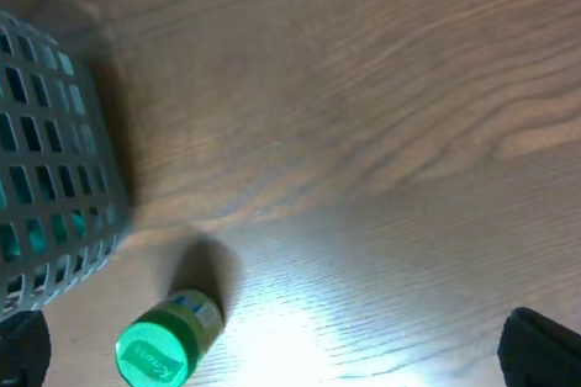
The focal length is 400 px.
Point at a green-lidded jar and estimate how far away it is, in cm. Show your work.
Pixel: (164, 343)
Edge pixels: (127, 382), (210, 300)
Span in the image = sqrt((210 - 127)**2 + (382 - 300)**2) = 117 px
Actual span ~ 9.6 cm
Depth = focal length * actual span / span in the image = 400 * 9.6 / 117 = 32.8 cm
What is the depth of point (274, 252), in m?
0.377
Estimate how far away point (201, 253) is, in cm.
39.4
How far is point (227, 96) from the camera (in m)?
0.370
